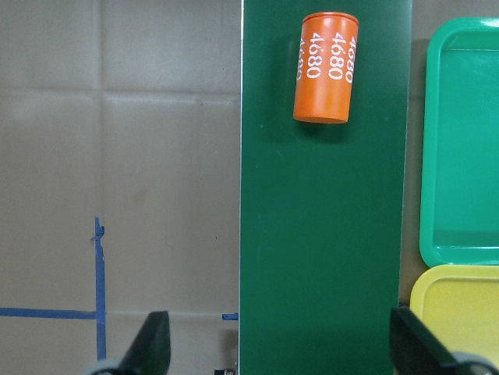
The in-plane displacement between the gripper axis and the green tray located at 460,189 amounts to 22 centimeters right and 3 centimeters up.
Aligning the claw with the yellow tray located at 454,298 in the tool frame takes 22 centimeters right and 9 centimeters down.
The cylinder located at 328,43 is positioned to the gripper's right.
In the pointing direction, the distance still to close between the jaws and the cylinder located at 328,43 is 13 centimeters.
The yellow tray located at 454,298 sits 34 centimeters from the gripper's fingertips.
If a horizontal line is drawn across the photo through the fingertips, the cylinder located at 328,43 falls above it.
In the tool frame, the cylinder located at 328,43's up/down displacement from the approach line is 16 centimeters up.
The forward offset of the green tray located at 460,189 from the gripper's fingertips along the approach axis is 24 centimeters.
